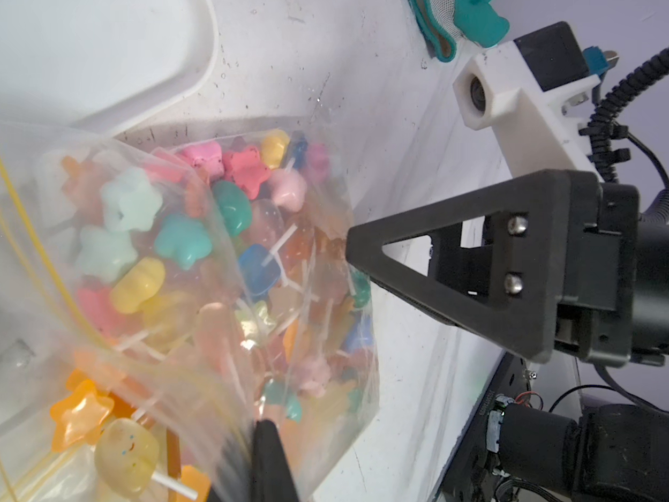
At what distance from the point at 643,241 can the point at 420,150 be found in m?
0.17

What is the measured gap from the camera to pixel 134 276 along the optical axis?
12.1 centimetres

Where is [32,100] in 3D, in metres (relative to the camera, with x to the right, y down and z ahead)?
(-0.105, -0.050, 0.106)

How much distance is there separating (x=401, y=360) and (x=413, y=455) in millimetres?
73

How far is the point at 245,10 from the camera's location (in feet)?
0.60

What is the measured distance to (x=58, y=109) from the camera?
11.2 cm

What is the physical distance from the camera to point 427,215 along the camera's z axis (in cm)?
17.3

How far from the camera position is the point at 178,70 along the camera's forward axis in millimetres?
150

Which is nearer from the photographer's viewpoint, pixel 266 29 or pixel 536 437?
pixel 266 29

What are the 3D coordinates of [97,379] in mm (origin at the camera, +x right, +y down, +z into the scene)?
(-85, 44, 117)

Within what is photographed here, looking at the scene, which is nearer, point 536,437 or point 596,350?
point 596,350

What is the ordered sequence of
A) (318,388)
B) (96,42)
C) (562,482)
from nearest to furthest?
(96,42) < (318,388) < (562,482)

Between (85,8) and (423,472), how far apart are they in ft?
1.20

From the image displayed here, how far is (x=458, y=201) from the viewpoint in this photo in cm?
17.2

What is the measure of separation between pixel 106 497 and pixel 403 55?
33.4cm

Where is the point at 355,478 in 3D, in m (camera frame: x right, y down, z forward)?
(0.011, 0.141, 0.254)

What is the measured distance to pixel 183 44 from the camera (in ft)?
0.50

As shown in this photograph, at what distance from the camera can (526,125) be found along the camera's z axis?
0.20 meters

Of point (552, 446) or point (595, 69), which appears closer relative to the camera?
point (595, 69)

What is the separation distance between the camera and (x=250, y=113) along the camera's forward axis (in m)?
0.19

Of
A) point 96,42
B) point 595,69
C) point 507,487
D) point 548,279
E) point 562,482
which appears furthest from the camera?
point 507,487

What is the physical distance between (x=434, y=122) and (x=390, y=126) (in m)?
0.07
